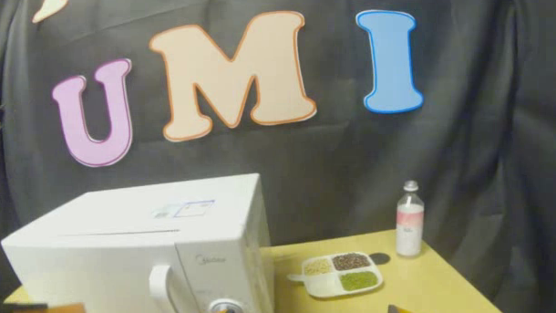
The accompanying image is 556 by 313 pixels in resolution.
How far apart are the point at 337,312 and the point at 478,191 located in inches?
24.65

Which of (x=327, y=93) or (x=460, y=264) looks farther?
(x=460, y=264)

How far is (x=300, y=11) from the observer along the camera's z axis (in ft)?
2.037

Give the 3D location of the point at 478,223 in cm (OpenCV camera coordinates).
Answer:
(64.0, 22.1, 74.1)

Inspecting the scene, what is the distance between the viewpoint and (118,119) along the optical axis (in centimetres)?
68.2

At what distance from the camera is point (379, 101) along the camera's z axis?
0.674m

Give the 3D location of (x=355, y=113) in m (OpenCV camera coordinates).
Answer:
(0.186, -0.121, 0.681)

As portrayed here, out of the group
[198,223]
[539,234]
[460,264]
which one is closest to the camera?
[198,223]

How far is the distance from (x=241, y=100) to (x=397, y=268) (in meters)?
0.560

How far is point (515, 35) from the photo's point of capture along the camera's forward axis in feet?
1.914

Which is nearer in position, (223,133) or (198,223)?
(198,223)

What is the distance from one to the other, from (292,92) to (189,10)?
1.198 feet

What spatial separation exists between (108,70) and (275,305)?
0.765 meters

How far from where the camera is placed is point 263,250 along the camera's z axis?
0.455 m

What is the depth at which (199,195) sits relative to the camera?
0.468 m

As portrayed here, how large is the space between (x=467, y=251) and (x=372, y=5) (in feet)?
2.902

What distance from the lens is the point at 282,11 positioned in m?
0.621

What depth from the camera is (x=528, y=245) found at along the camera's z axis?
0.605m

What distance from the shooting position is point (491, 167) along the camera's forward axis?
0.712 m

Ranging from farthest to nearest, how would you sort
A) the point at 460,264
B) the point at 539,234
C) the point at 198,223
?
1. the point at 460,264
2. the point at 539,234
3. the point at 198,223

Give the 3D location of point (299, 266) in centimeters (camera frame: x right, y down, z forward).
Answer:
(4.7, 28.6, 62.7)

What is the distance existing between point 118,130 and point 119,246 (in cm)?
49.5

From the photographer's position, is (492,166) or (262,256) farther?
(492,166)
